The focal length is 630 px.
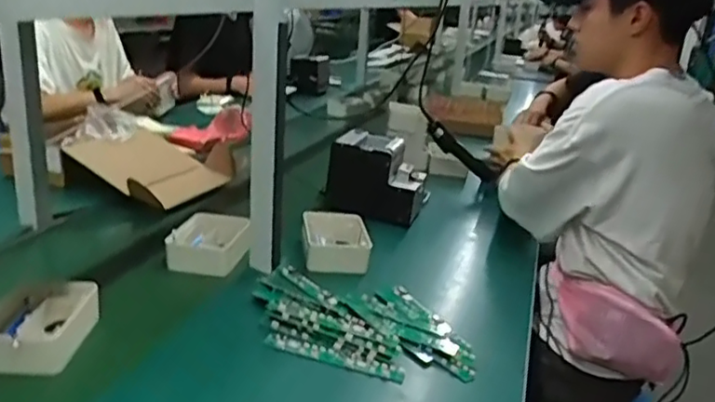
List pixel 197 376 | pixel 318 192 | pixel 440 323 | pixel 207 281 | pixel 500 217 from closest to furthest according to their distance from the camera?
pixel 197 376 < pixel 440 323 < pixel 207 281 < pixel 500 217 < pixel 318 192

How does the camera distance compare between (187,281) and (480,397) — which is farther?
(187,281)

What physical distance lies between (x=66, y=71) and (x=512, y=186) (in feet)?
4.932

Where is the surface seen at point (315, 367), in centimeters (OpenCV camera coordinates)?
(-5.3, 20.6, 77.8)

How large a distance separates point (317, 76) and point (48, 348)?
201.8cm

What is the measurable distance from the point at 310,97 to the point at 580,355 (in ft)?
5.941

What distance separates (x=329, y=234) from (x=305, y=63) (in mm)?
1598

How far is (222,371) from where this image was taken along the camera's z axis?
755mm

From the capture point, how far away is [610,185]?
3.749ft

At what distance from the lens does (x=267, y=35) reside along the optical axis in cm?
89.0

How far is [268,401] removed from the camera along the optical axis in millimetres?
740

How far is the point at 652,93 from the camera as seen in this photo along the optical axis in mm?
995

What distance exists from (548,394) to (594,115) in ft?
1.704

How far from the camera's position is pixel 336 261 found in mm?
1014

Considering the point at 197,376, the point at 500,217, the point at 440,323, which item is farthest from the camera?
the point at 500,217

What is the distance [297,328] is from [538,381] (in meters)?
0.550

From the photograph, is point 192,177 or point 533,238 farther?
point 192,177

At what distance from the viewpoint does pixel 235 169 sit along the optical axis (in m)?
1.487

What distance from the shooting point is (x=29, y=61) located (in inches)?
40.61

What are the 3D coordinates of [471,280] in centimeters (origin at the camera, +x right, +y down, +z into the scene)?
(20.6, 14.4, 113.3)

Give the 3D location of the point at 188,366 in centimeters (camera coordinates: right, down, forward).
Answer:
(-20.5, 20.1, 76.0)

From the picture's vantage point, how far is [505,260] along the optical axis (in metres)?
1.208

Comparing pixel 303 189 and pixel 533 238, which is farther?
pixel 303 189
